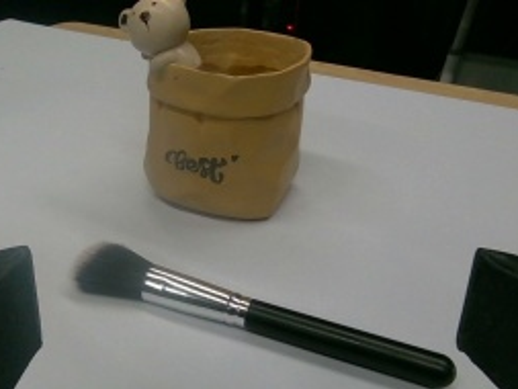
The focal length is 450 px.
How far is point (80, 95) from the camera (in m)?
0.378
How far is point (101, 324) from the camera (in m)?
0.183
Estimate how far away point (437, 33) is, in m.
1.451
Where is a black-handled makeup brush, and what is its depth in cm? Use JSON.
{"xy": [256, 312], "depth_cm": 16.9}
